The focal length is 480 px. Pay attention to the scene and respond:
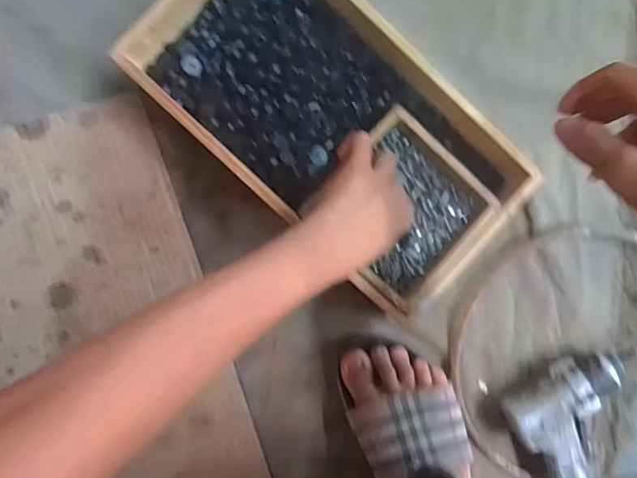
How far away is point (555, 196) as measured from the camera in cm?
50.8

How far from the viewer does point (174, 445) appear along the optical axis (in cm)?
51.7

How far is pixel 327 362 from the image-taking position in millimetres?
528

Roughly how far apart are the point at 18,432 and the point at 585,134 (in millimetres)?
315

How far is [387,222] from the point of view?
0.385 meters

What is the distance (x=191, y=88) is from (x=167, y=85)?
26mm

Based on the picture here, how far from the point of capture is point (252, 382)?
520 millimetres

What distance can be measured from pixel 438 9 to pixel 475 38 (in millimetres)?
52

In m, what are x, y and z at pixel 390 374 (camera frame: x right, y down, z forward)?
(0.073, 0.135, 0.483)

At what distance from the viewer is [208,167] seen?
1.643 feet

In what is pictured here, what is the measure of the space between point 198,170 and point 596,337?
474 mm

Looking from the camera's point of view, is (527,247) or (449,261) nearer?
(449,261)

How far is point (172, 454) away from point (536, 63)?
56.9 cm

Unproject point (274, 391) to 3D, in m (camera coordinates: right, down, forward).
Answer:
(-0.046, 0.162, 0.522)

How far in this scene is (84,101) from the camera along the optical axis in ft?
1.625

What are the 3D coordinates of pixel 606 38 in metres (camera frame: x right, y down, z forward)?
(0.320, -0.223, 0.499)

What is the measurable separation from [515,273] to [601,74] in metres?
0.279

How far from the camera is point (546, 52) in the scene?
0.501 m

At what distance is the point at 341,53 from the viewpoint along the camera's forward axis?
465mm

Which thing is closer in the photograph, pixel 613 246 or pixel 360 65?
pixel 360 65

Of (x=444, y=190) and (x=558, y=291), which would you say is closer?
(x=444, y=190)
